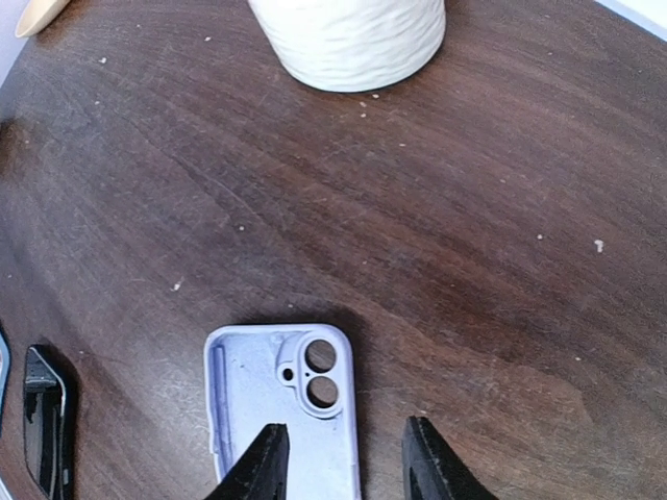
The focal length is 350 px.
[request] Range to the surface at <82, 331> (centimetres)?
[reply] roughly 21 cm
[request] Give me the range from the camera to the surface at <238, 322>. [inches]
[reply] roughly 7 in
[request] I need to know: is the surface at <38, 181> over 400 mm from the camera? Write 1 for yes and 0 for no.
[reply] 0
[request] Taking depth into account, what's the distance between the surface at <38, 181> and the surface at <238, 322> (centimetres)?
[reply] roughly 28 cm
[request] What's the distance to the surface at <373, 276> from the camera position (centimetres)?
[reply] roughly 16 cm
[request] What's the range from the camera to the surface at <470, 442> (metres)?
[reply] roughly 0.14 m
